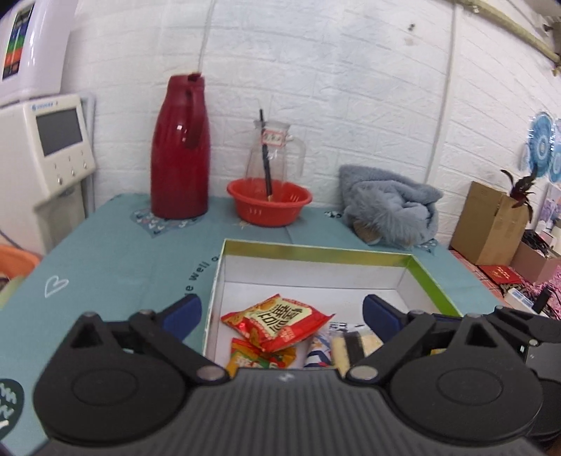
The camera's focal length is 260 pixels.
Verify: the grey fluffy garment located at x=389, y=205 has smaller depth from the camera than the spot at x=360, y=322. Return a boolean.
False
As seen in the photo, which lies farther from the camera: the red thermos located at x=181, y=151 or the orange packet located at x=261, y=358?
The red thermos.
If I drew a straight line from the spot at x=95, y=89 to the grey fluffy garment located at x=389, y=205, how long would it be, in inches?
31 inches.
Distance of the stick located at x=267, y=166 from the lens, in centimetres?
55 centimetres.
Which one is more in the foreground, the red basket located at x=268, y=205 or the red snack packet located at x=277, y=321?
The red snack packet.
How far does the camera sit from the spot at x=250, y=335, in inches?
10 inches.
